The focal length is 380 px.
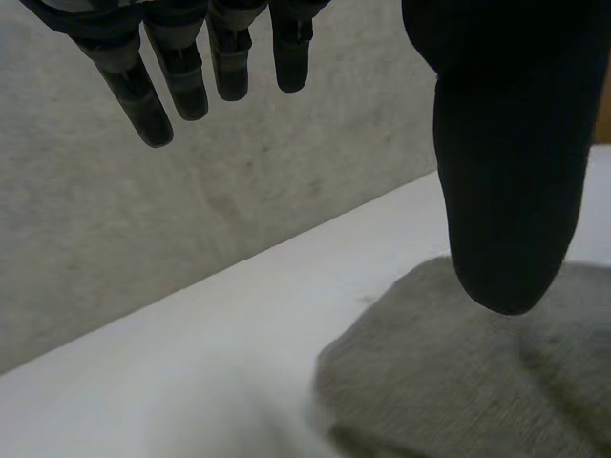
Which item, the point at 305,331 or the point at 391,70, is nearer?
the point at 305,331

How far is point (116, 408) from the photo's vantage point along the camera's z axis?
1.278 ft

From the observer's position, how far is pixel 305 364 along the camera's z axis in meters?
0.384

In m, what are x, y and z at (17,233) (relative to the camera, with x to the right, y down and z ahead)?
(-0.384, 0.001, 0.494)

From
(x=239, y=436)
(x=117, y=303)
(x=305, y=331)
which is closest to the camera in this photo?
(x=239, y=436)

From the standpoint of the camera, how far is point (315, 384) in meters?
0.353

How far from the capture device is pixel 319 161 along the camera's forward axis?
712 millimetres

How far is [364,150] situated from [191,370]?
0.531m

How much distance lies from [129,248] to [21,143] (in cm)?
19.2

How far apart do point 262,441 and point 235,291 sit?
27.1 centimetres

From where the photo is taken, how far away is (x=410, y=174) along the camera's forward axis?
0.828 metres

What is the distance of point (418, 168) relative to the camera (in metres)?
0.839

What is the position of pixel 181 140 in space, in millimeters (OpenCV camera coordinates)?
(-195, -143, 584)

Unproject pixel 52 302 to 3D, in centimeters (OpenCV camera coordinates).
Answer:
(-35.6, 10.0, 52.3)

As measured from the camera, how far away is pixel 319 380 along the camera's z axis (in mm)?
356

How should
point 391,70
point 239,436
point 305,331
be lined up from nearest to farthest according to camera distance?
point 239,436, point 305,331, point 391,70

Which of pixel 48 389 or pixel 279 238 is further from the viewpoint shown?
pixel 279 238

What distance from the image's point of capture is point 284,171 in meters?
0.677

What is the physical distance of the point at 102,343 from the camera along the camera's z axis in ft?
1.679

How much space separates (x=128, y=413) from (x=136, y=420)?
0.055 ft

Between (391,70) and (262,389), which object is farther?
(391,70)

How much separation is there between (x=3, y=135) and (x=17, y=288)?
20.1 cm

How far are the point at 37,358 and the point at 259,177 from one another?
1.382ft
